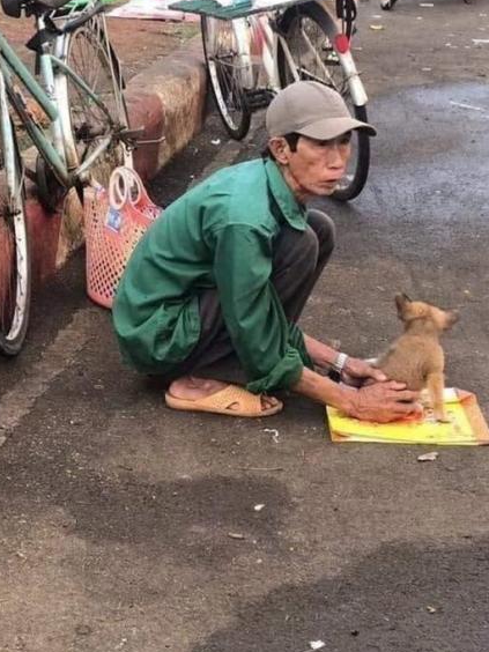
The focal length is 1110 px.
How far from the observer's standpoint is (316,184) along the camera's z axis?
353 centimetres

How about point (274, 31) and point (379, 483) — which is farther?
point (274, 31)

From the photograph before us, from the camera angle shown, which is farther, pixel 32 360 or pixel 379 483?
pixel 32 360

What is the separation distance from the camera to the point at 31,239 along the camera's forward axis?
464cm

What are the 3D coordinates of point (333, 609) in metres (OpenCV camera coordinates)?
(0.23, 0.73, 2.82)

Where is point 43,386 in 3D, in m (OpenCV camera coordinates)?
(-0.72, 0.22, 3.98)

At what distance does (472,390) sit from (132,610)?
66.6 inches

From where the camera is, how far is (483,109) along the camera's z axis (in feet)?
24.9

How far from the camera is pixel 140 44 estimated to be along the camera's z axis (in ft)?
26.1

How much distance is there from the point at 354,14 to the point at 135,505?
366 centimetres

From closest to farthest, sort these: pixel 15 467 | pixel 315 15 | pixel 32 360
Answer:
pixel 15 467, pixel 32 360, pixel 315 15

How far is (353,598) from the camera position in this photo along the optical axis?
2.87 metres

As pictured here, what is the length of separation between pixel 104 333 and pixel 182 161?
2.40 metres

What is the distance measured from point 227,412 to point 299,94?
1074 millimetres

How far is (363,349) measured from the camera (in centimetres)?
431

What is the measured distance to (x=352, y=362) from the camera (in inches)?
154

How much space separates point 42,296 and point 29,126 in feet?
2.48

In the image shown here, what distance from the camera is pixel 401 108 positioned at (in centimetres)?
760

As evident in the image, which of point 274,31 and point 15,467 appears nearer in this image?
point 15,467

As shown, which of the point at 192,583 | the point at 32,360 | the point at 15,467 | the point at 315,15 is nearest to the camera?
the point at 192,583

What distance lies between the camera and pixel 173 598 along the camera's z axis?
9.38ft

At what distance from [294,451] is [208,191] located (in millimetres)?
880

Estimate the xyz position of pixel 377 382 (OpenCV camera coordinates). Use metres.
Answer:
(0.46, 0.19, 3.82)
